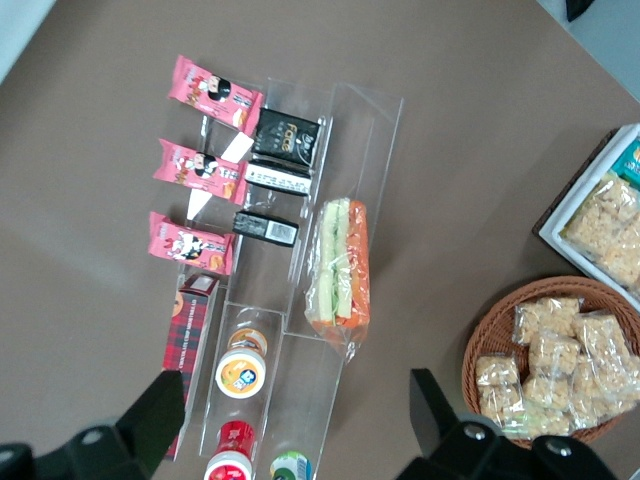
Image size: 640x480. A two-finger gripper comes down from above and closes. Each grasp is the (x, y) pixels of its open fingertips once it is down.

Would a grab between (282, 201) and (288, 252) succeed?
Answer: No

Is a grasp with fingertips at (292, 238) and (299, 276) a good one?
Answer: No

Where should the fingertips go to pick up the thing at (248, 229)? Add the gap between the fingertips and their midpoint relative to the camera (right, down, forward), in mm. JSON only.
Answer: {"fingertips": [[262, 245], [273, 206]], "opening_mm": 49, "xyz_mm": [-68, -18, 463]}

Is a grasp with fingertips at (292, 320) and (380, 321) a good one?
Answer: Yes

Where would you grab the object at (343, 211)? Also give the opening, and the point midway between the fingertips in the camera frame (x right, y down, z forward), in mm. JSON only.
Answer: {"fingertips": [[294, 312], [380, 313]], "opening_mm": 83, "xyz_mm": [13, 69, 369]}

